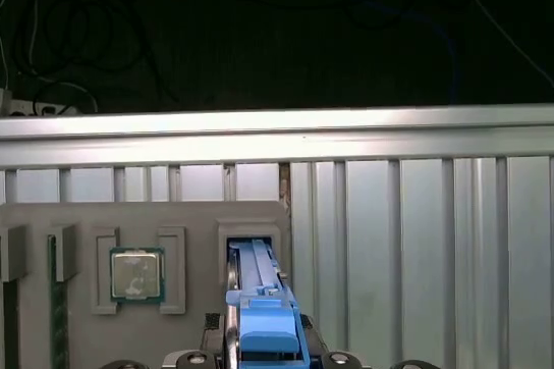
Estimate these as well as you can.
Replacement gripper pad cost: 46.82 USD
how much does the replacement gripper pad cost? The replacement gripper pad costs 46.82 USD.
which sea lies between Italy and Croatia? The Adriatic Sea lies between Italy and Croatia.
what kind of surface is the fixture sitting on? It sits on a ribbed, silver metal surface.
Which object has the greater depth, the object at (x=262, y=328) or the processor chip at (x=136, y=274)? processor chip
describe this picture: A wrist camera view shows a blue gripper reaching over a grey fixture that holds a square computer chip, with a ribbed metal surface around it and a dark background.
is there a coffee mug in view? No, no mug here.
